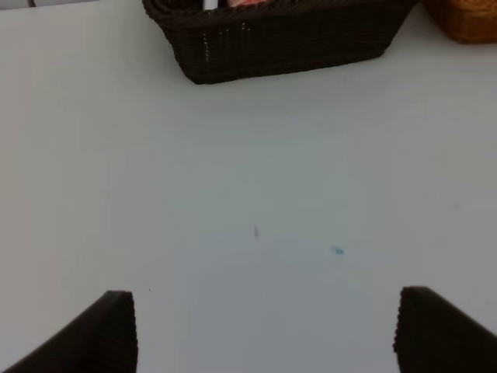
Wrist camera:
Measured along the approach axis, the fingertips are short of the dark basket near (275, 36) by 408 mm.
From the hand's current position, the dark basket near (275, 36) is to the right.
